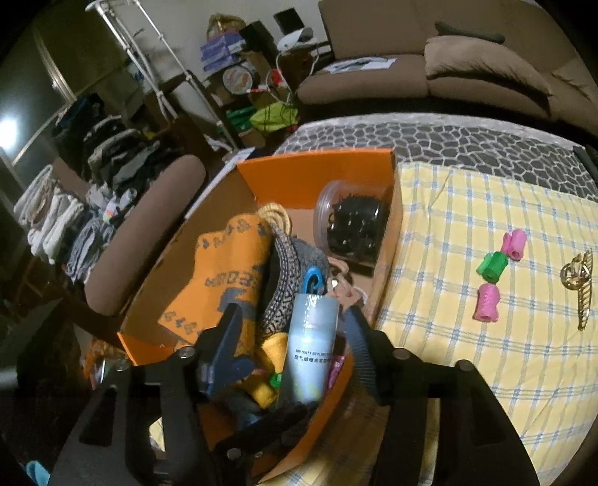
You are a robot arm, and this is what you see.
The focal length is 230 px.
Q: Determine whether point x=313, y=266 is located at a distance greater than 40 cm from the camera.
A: no
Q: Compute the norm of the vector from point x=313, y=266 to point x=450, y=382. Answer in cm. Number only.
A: 14.9
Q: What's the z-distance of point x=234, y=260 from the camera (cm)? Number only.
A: 18.6
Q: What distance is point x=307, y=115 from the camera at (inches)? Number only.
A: 40.1
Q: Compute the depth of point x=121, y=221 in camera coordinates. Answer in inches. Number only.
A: 27.0
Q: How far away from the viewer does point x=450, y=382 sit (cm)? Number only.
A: 5.9
